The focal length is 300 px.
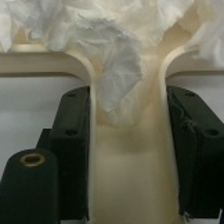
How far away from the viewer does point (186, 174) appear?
0.078 meters

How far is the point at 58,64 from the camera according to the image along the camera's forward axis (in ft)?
0.346

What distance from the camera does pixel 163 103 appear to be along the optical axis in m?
0.094

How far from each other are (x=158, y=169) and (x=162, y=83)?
27mm

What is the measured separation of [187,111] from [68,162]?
3.5 centimetres

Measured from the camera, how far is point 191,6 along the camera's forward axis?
0.104 metres

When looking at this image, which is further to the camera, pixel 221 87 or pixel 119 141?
pixel 221 87

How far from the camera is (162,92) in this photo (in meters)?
0.095

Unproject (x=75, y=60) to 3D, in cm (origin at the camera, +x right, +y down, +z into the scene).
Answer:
(-1.2, -1.7, 9.9)

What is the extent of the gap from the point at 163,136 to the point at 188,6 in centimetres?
4.6

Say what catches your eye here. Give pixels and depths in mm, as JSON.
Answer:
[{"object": "dustpan", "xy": [14, 54], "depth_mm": 99}]

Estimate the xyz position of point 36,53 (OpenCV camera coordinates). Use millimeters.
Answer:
(-25, -19, 98)

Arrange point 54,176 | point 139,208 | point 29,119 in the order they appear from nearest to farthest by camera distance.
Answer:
point 54,176
point 139,208
point 29,119

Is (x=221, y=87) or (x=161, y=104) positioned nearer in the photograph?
(x=161, y=104)

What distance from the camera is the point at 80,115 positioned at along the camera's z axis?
82 millimetres

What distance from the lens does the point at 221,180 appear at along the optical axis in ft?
0.247

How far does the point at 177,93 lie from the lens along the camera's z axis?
0.309 feet
